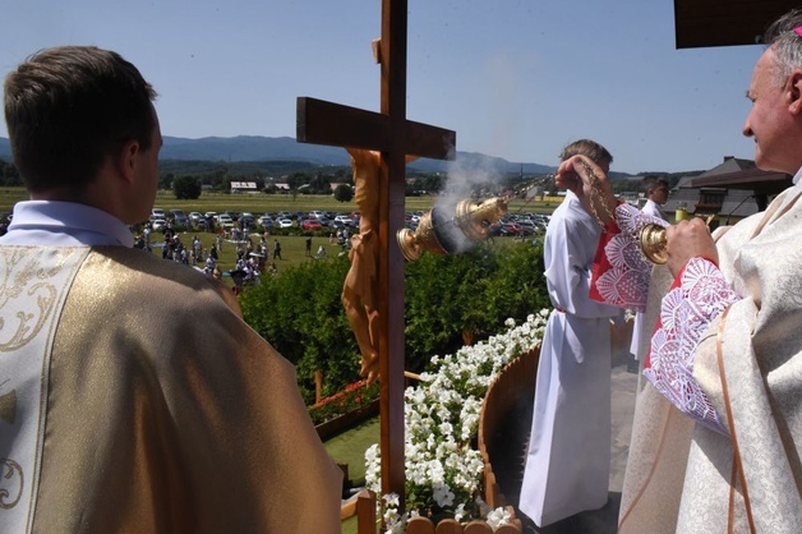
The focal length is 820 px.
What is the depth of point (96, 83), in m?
1.248
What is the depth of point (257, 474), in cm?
131.1
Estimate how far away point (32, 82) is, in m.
1.231
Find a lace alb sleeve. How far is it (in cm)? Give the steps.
Position in the image: (685, 337)
Edge pixels: (680, 409), (697, 258)
Apparent size = √((697 − 680)² + (409 − 258)²) = 152 px
Physical size ≈ 29.8 cm
Distance = focal length × physical size / apparent size = 820 × 29.8 / 152 = 160.8 cm
